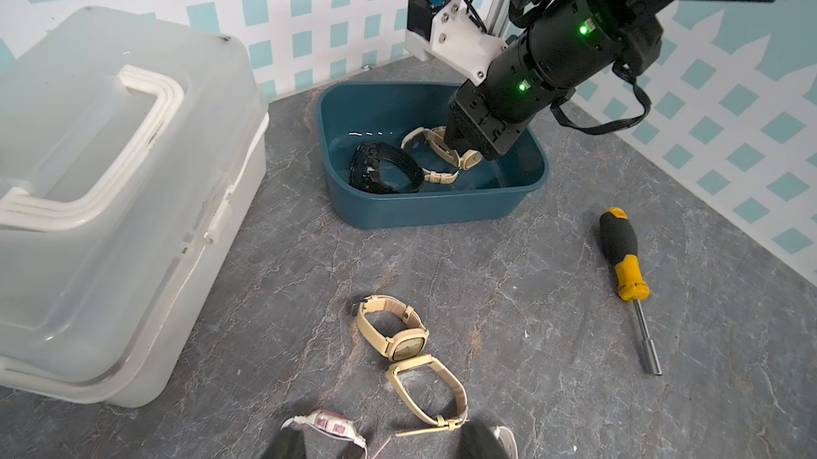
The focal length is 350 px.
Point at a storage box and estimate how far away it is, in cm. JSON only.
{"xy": [54, 219], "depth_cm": 18.9}
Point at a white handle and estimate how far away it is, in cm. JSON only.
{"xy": [22, 210], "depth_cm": 18.9}
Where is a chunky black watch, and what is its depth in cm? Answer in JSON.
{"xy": [374, 150], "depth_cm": 37.6}
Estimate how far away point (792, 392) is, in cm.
36.0
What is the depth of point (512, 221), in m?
0.421
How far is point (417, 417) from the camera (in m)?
0.289
